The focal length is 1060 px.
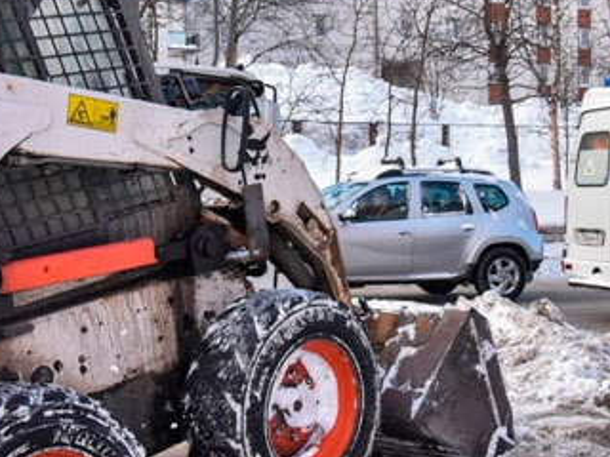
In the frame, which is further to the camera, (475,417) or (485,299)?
(485,299)

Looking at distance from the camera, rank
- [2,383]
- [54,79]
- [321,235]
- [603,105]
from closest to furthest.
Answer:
[2,383] → [54,79] → [321,235] → [603,105]

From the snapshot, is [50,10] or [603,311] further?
[603,311]

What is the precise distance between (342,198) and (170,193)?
29.1ft

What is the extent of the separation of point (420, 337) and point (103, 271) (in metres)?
1.96

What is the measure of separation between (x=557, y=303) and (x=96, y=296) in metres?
10.2

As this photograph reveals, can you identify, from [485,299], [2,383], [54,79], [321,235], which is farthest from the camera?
[485,299]

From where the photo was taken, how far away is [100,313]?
12.9 ft

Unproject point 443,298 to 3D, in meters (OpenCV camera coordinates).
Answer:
(1.76, 0.89, 13.87)

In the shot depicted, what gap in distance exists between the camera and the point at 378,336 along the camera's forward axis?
17.7ft

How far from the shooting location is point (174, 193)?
14.3ft

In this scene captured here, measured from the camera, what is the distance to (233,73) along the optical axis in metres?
11.4

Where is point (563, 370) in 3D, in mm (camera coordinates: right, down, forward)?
(1645, 912, 7019)

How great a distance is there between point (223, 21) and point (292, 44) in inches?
128

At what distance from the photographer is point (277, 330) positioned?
162 inches

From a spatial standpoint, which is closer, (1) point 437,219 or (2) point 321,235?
(2) point 321,235

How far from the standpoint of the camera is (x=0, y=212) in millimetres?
3603

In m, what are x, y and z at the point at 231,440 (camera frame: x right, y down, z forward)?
(-0.27, 0.79, 3.92)

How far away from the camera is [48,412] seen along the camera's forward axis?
3.15m

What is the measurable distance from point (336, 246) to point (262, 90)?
277 centimetres

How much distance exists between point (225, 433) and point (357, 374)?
2.76 ft

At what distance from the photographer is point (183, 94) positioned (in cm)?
463

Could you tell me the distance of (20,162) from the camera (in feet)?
11.6
